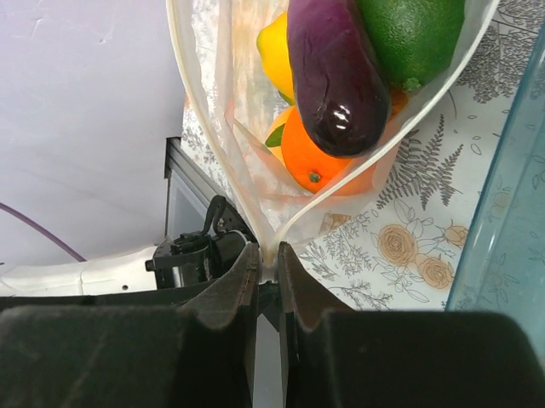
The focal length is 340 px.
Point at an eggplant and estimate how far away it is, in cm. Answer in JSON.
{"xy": [343, 101], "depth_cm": 14.8}
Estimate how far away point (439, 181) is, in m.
0.27
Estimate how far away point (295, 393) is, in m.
0.06
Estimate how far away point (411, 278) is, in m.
0.30
